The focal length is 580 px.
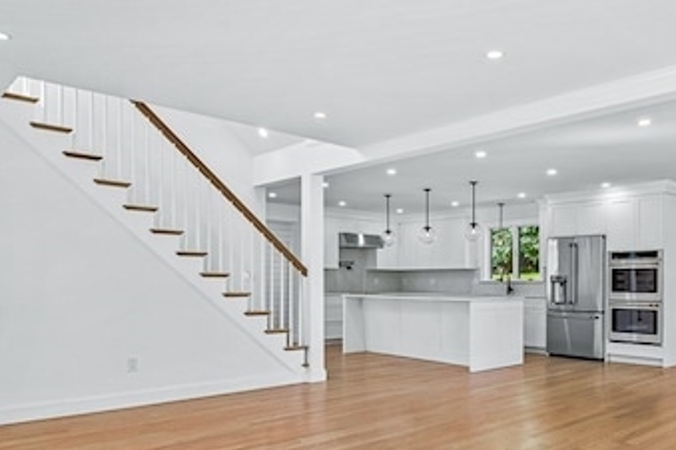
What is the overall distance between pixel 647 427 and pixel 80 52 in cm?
490

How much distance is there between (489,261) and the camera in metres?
10.8

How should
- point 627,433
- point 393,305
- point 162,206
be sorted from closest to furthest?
point 627,433
point 162,206
point 393,305

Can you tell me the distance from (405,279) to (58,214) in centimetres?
792

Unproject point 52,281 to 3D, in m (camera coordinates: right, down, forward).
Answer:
(-2.43, 0.52, 5.40)

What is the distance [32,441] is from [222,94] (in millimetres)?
2937

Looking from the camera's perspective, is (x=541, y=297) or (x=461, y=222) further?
(x=461, y=222)

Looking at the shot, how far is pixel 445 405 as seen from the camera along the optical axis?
5.32m

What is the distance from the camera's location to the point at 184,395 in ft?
19.4

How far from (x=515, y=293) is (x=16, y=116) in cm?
778

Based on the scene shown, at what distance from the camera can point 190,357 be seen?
6.03 meters

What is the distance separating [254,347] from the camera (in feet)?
21.1

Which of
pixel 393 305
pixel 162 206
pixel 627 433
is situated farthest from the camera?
pixel 393 305

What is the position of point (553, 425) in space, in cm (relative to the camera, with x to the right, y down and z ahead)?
(178, 165, 448)

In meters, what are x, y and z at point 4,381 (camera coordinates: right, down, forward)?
(-2.71, 1.32, 5.10)

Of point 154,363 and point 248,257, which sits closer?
point 154,363

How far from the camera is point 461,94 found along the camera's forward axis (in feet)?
14.6

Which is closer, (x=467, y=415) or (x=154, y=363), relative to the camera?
(x=467, y=415)

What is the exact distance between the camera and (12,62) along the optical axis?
13.8 feet

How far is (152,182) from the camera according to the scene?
6.61m

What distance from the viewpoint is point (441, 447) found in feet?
13.0

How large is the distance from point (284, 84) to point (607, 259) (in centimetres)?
609

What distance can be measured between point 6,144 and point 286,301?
3.34 m
